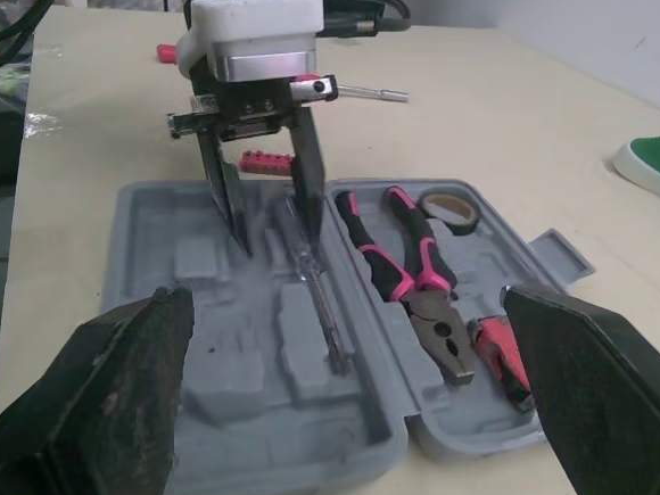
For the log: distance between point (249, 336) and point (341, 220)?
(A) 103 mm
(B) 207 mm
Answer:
A
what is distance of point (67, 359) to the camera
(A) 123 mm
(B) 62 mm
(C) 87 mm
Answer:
B
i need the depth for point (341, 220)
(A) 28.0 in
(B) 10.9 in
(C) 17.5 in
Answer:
B
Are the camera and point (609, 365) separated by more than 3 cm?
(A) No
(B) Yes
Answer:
B
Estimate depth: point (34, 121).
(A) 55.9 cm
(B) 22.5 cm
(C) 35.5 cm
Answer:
C
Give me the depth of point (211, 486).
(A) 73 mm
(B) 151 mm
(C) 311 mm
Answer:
B
